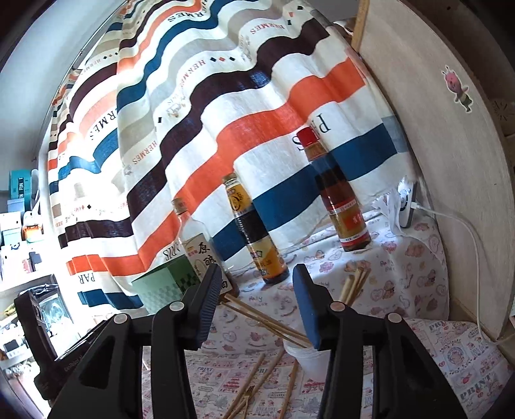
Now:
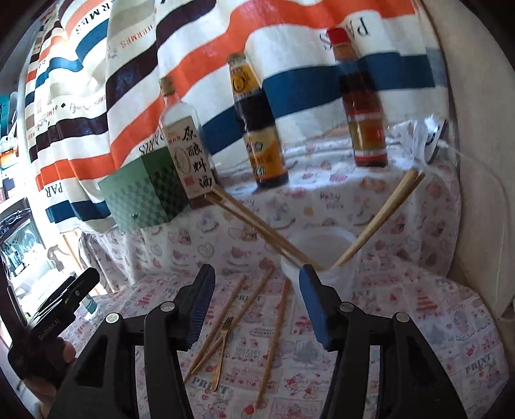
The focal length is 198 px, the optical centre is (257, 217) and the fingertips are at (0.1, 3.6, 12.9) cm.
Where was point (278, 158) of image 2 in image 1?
[277, 259]
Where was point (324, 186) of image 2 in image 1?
[315, 277]
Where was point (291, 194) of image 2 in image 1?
[290, 288]
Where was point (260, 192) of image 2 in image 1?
[266, 288]
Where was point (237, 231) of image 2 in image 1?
[252, 320]
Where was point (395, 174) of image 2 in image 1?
[375, 251]
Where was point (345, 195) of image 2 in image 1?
[333, 281]
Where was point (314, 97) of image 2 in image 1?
[296, 206]
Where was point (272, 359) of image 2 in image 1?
[284, 413]
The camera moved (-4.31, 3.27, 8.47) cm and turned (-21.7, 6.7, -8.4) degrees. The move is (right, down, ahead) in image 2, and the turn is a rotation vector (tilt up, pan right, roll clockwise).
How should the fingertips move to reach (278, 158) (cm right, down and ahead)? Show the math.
Match in image 1: (277, 259)
Lens distortion: too large to triangulate
Estimated depth: about 31.4 cm
Right of the camera: about 3.5 cm
Down from the camera: about -9.7 cm
Offset = (right, down, depth) - fingertips = (3.5, -9.7, 31.4) - (0.1, 3.6, 12.9) = (3.4, -13.3, 18.5) cm
Between the fingers? no
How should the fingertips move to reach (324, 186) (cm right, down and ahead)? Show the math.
Match in image 1: (315, 277)
Lens distortion: small
With the camera's turn undone = (315, 277) rotated by (21.7, -6.7, 8.4) degrees = (285, 205)
Parallax in x = 285 - 324 = -39 px
Pixels from centre = 285 - 257 = 28 px
Depth = (focal length * move right - pixels from centre * move ahead) / parallax = (198 * (-4.31) - 28 * 8.47) / (-39) = (-853.38 - 237.16) / (-39) = -1090.54 / (-39) = 28.0 cm
Right of the camera: about 9.9 cm
Down from the camera: about -4.5 cm
Offset = (right, down, depth) - fingertips = (9.9, -4.5, 28.0) - (0.1, 3.6, 12.9) = (9.8, -8.1, 15.1) cm
Between the fingers? no
